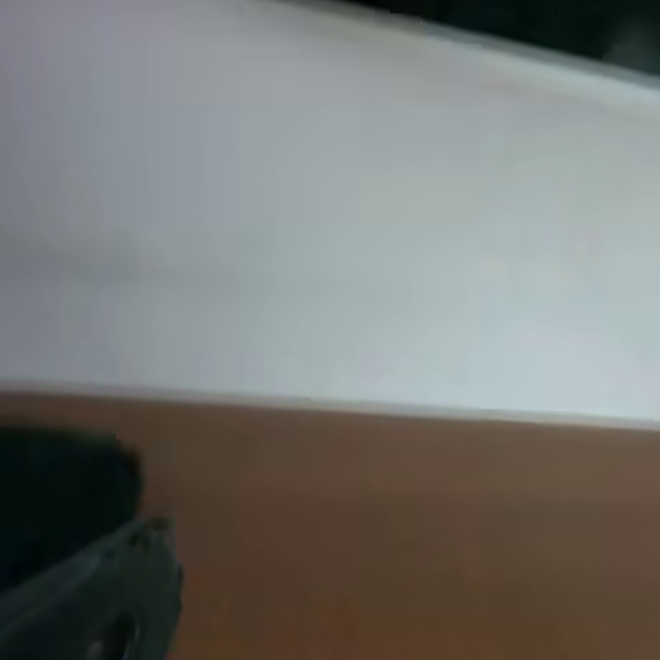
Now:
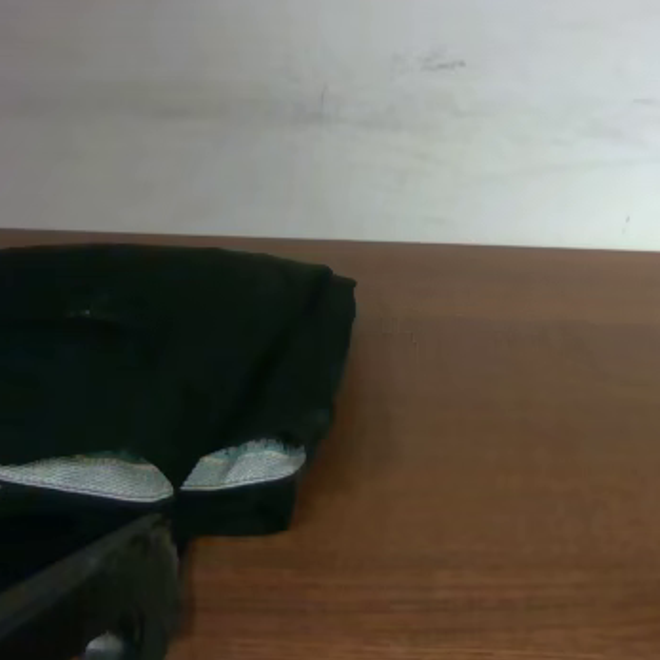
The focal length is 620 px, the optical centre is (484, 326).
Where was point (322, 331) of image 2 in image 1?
[99, 522]
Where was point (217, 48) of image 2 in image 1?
[15, 202]
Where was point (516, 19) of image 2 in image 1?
[327, 213]
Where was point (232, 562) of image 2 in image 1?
out of view
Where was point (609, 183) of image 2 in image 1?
[405, 355]
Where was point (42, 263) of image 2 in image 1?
out of view
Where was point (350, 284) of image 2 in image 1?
[134, 457]
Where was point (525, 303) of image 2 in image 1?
[319, 472]
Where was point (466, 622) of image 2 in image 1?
out of view
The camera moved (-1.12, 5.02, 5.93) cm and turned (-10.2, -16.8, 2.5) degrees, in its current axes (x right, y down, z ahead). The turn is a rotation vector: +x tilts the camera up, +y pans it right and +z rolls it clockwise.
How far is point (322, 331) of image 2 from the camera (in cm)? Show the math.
Same point in image 1: (99, 522)
Lens distortion: small
With the camera's turn undone = (99, 522) rotated by (10.2, 16.8, -2.5) degrees = (332, 400)
Shift in y = 400 - 331 = 69 px
Pixels from centre = 400 - 326 = 74 px
Depth = (focal length · move down - pixels from centre · move ahead) / shift = (620 · 5.02 - 74 · 5.93) / 69 = (3112.4 - 438.82) / 69 = 2673.58 / 69 = 38.7 cm
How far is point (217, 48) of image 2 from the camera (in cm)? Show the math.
Same point in image 1: (15, 202)
Lens distortion: small
With the camera's turn undone = (15, 202) rotated by (10.2, 16.8, -2.5) degrees = (235, 126)
Shift in y = 126 - 48 = 78 px
Pixels from centre = 126 - 326 = -200 px
Depth = (focal length · move down - pixels from centre · move ahead) / shift = (620 · 5.02 - (-200) · 5.93) / 78 = (3112.4 - (-1186)) / 78 = 4298.4 / 78 = 55.1 cm
